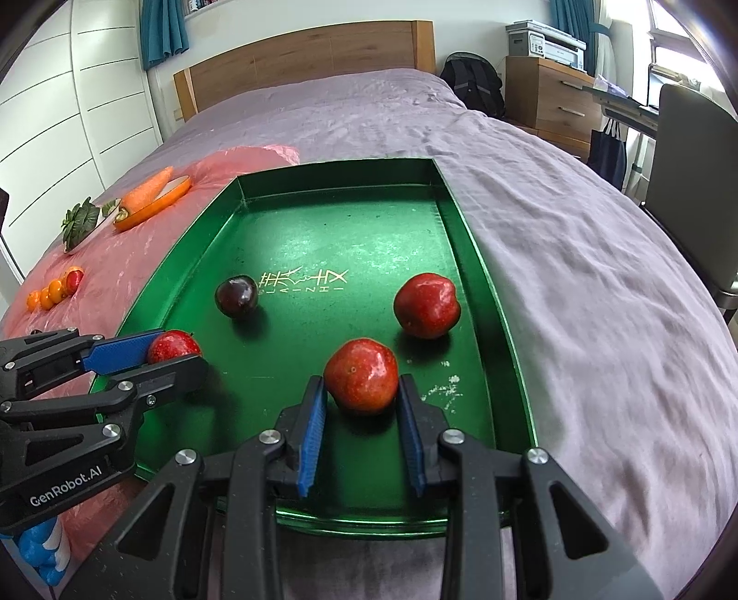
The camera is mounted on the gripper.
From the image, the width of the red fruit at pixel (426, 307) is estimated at 0.03 m.
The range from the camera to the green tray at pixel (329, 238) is 0.22 m.
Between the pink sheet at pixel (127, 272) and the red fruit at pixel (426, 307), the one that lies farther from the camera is the pink sheet.
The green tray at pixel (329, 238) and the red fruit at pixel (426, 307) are 0.12 m apart.
